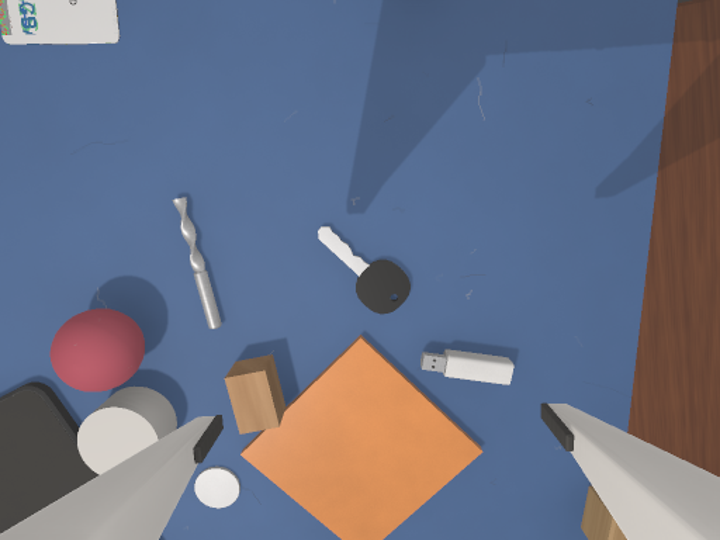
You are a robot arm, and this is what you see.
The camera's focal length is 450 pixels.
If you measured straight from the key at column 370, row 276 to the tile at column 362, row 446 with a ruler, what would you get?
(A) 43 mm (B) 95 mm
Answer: (B) 95 mm
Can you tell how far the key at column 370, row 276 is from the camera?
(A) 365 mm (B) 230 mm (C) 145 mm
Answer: (B) 230 mm
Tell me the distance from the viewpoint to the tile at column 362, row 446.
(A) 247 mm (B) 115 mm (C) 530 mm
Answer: (A) 247 mm
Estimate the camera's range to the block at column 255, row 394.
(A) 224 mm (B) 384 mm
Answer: (A) 224 mm
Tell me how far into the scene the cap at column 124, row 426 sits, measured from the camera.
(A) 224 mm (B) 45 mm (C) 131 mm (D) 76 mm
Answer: (A) 224 mm
